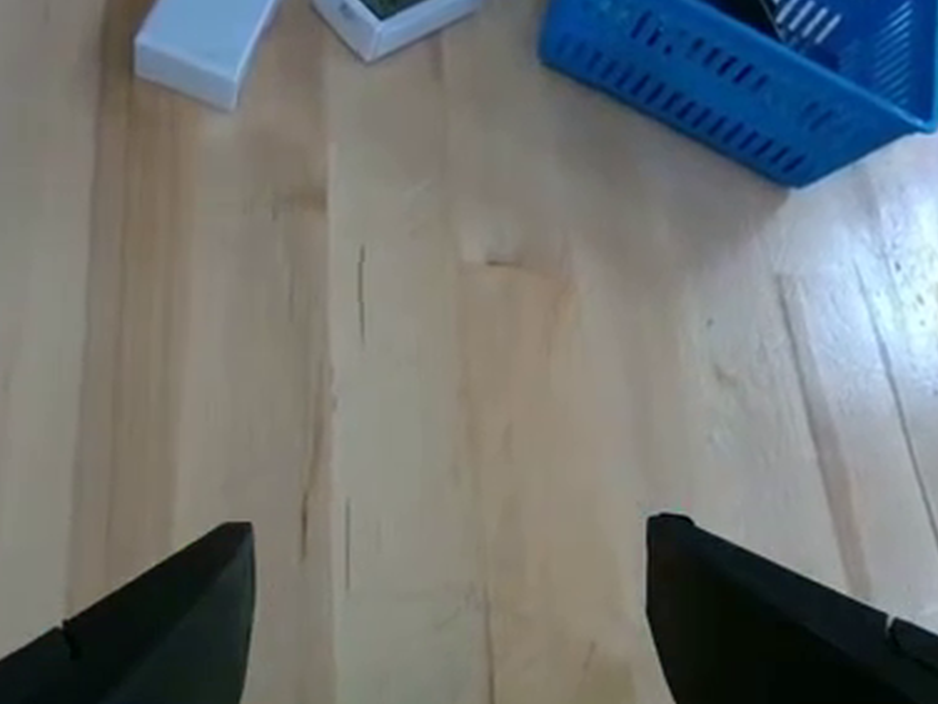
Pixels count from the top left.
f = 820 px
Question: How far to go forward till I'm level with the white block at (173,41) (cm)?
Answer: 19 cm

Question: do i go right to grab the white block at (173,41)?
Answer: no

